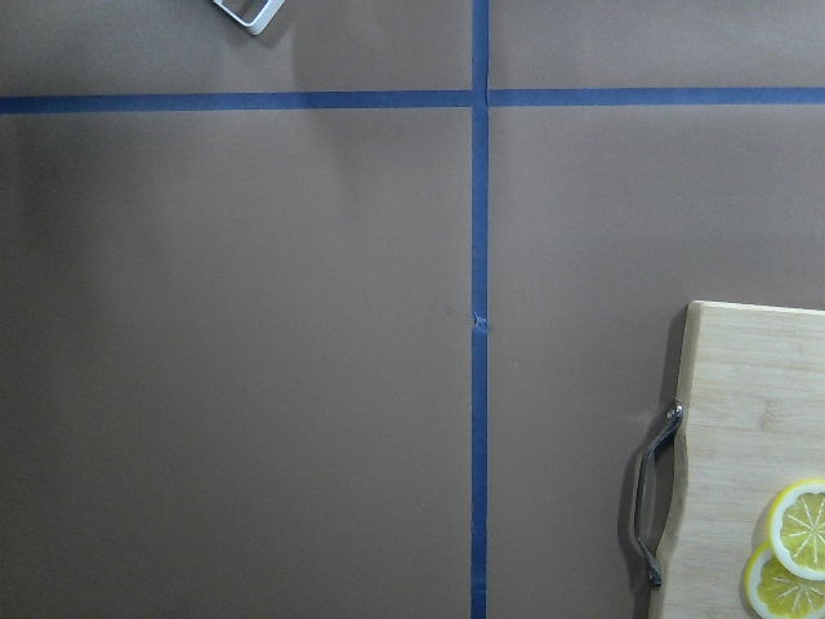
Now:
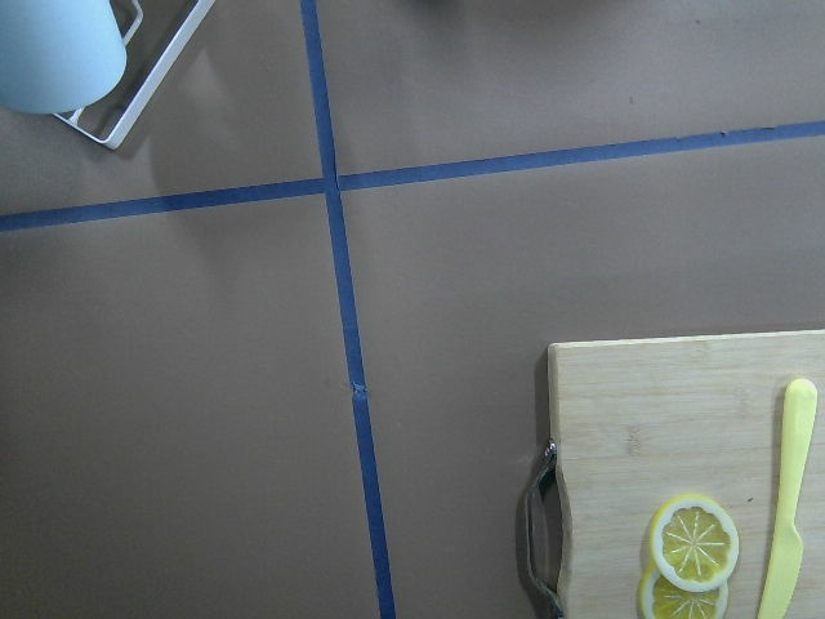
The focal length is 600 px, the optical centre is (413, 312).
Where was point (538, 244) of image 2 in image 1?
[696, 190]
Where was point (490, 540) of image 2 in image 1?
[594, 494]
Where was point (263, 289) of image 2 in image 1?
[394, 204]
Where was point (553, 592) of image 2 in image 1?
[652, 555]
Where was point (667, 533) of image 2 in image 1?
[787, 515]
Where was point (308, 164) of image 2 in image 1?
[458, 73]
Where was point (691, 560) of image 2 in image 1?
[809, 546]
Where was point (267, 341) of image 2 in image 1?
[391, 259]
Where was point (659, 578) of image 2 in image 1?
[770, 559]
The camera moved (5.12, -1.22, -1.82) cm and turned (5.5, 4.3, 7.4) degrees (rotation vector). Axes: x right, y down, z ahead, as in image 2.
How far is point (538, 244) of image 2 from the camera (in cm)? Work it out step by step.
In image 1: (696, 190)
Lens distortion: small
With the camera's turn undone = (696, 190) rotated by (-5.5, -4.3, -7.4) degrees = (625, 221)
Disparity in x = 625 - 538 = 87 px
Pixels from centre = 625 - 413 = 212 px
Depth = (focal length · move right - pixels from centre · move ahead) / disparity = (600 · 5.12 - 212 · (-1.82)) / 87 = (3072 - (-385.84)) / 87 = 3457.84 / 87 = 39.7 cm
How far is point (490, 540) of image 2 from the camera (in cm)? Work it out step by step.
In image 1: (594, 494)
Lens distortion: small
With the camera's turn undone = (594, 494) rotated by (-5.5, -4.3, -7.4) degrees = (577, 532)
Disparity in x = 577 - 490 = 87 px
Pixels from centre = 577 - 413 = 164 px
Depth = (focal length · move right - pixels from centre · move ahead) / disparity = (600 · 5.12 - 164 · (-1.82)) / 87 = (3072 - (-298.48)) / 87 = 3370.48 / 87 = 38.7 cm
